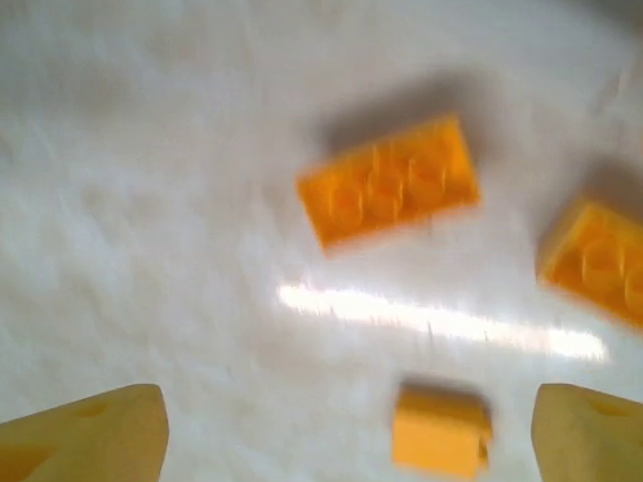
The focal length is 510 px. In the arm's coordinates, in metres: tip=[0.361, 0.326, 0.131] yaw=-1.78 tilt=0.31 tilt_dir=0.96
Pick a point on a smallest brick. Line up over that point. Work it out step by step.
Smallest brick: pixel (442, 429)
Spot straight below the gripper: (425, 228)
Offset right in the picture ≈ 0.011 m
Offset up in the picture ≈ -0.094 m
Picture right, in the arm's axes = (cos(yaw), sin(yaw)) = (cos(-1.78), sin(-1.78)) = (-0.208, -0.978)
Picture up, in the arm's axes = (-sin(yaw), cos(yaw)) = (0.978, -0.208)
Move = offset right · picture right + offset up · picture up = 0.011 · (-0.208, -0.978) + (-0.094) · (0.978, -0.208) = (-0.094, 0.009) m
New position = tip + move = (0.361, 0.326) + (-0.094, 0.009) = (0.267, 0.335) m
Distance to move = √((-0.094)² + 0.009²) = 0.094 m
Lined up to begin with (within 0.02 m)? 0.094 ≥ 0.02, so no
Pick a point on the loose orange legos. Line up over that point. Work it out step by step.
Loose orange legos: pixel (385, 180)
Spot straight below the gripper: (425, 228)
Offset right in the picture ≈ -0.015 m
Offset up in the picture ≈ 0.017 m
Picture right, in the arm's axes = (cos(yaw), sin(yaw)) = (cos(-1.78), sin(-1.78)) = (-0.208, -0.978)
Picture up, in the arm's axes = (-sin(yaw), cos(yaw)) = (0.978, -0.208)
Move = offset right · picture right + offset up · picture up = -0.015 · (-0.208, -0.978) + 0.017 · (0.978, -0.208) = (0.020, 0.011) m
New position = tip + move = (0.361, 0.326) + (0.020, 0.011) = (0.381, 0.337) m
Distance to move = √(0.020² + 0.011²) = 0.023 m
Lined up to begin with (within 0.02 m)? 0.023 ≥ 0.02, so no
